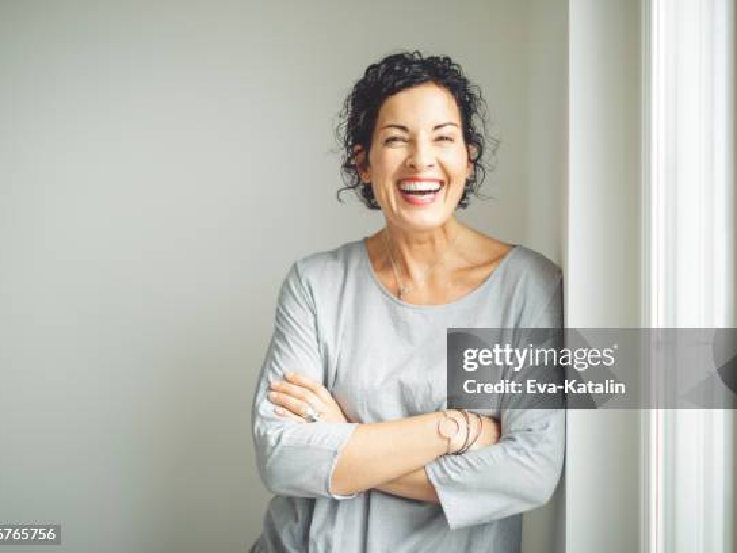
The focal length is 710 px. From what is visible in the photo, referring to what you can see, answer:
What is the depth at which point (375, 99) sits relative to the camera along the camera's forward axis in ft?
4.67

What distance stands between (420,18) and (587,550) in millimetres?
1528

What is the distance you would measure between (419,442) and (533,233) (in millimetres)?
834

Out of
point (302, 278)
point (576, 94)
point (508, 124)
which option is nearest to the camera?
point (576, 94)

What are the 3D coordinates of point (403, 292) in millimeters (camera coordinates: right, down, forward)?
(72, 32, 1482)

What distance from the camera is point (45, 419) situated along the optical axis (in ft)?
7.46

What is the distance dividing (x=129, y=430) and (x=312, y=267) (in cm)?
110

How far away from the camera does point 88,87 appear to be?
2.23 meters

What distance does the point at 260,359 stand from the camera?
2.28 metres

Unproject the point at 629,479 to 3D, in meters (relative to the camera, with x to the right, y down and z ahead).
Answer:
(0.46, 0.36, 1.25)

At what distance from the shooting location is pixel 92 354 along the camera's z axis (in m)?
2.26

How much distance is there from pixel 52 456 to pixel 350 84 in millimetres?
1500

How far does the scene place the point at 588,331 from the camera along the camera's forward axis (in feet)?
4.16

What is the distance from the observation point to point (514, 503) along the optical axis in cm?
128

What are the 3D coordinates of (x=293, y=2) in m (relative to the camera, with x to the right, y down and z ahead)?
(-0.23, -0.83, 2.16)

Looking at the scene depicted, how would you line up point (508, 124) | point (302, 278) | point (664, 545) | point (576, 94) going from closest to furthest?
point (664, 545) → point (576, 94) → point (302, 278) → point (508, 124)

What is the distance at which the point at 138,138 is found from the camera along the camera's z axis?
7.29 feet

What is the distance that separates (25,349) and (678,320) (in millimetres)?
2000

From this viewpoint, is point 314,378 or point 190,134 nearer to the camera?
point 314,378

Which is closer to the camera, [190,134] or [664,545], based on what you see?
[664,545]

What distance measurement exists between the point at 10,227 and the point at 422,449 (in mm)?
1642

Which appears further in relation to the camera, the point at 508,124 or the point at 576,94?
the point at 508,124

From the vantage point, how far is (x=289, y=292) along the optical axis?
151 centimetres
